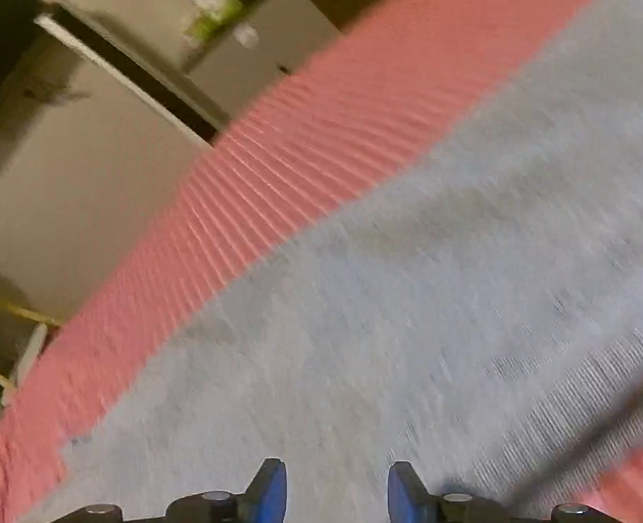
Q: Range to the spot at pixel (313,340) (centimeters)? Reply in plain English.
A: Looking through the camera, the spot at pixel (313,340) is about 27.5 centimeters away.
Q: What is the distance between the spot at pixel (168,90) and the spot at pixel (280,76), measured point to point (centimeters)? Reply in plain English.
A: Measured point to point, the spot at pixel (168,90) and the spot at pixel (280,76) are 38.3 centimeters apart.
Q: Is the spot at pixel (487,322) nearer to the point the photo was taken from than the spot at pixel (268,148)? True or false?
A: True
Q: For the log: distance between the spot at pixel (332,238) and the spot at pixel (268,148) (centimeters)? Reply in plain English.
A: The distance from the spot at pixel (332,238) to the spot at pixel (268,148) is 27.0 centimeters.
